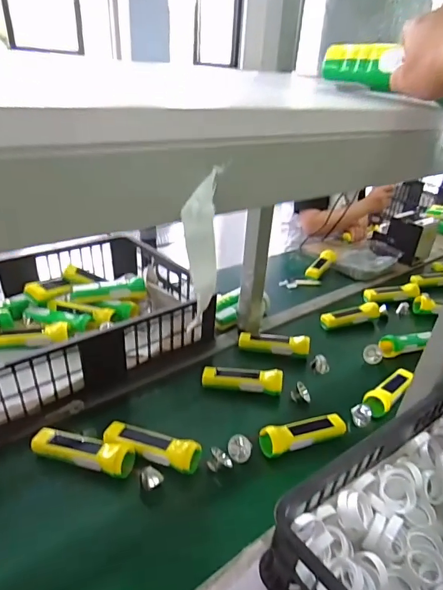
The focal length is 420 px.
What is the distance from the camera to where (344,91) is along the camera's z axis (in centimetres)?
51.8

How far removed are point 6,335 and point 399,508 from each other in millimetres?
834

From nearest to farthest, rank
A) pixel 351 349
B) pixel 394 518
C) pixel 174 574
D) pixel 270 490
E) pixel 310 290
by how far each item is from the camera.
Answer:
pixel 394 518 < pixel 174 574 < pixel 270 490 < pixel 351 349 < pixel 310 290

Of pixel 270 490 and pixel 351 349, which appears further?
pixel 351 349

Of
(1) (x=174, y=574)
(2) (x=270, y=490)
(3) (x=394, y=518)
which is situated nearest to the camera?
(3) (x=394, y=518)

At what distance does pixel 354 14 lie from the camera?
738 millimetres

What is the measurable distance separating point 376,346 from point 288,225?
1062 mm

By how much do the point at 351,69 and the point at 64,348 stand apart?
58.2 cm

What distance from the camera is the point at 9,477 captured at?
0.753m

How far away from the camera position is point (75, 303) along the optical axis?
101.4 centimetres

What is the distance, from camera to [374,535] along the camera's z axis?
0.536 metres

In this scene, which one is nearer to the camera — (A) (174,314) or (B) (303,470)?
(B) (303,470)

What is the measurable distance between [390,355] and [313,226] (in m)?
0.808

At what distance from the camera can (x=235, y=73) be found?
0.725 m

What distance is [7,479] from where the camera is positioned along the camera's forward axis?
752mm

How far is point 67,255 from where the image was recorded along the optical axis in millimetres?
1147

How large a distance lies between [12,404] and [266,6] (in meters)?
0.773

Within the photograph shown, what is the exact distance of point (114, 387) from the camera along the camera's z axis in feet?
2.759

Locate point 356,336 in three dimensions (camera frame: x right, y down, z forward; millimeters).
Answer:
(388, 126, 1191)

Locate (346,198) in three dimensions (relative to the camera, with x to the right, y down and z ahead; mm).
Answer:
(512, -375, 1805)

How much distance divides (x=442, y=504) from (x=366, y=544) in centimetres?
17.7

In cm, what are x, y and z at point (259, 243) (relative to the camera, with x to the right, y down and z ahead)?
(8.5, -10.2, 95.6)

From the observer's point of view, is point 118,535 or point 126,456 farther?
point 126,456
